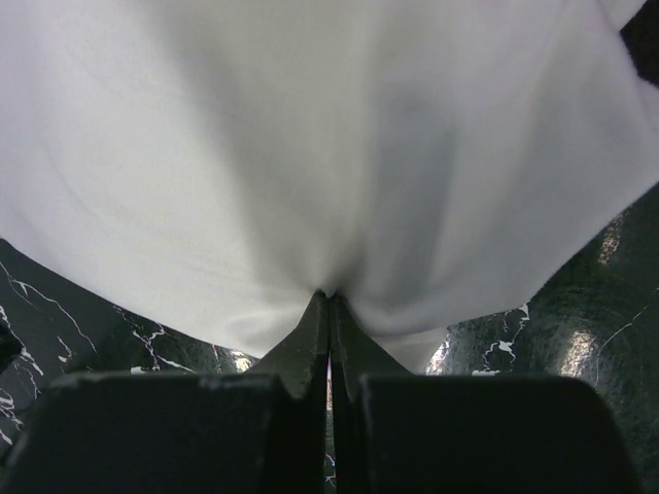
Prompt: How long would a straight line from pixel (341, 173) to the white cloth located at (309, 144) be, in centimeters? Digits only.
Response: 1.3

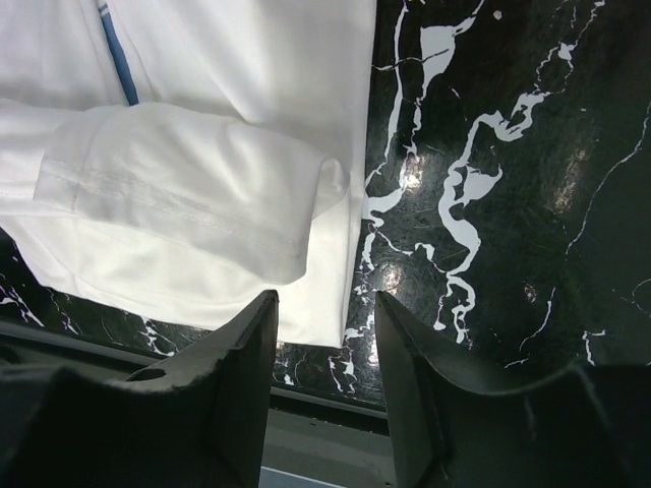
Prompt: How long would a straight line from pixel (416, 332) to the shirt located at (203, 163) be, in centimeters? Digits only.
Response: 11.8

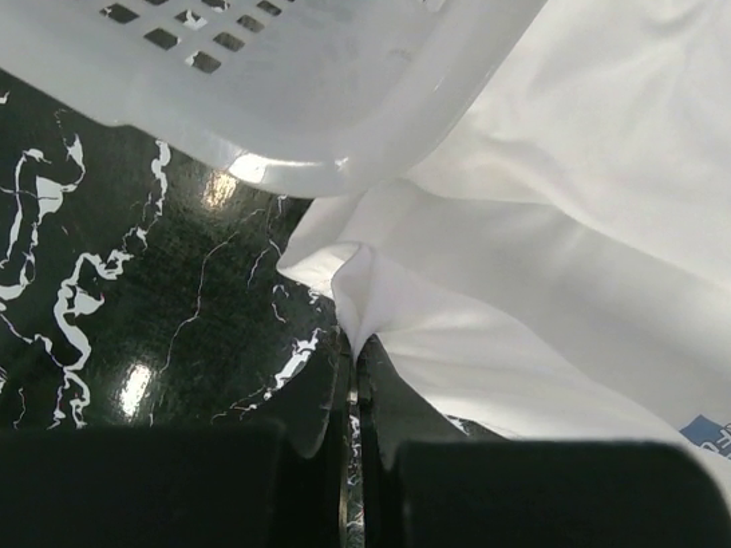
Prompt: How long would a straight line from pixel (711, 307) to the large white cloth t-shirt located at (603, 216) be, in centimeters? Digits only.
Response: 7.5

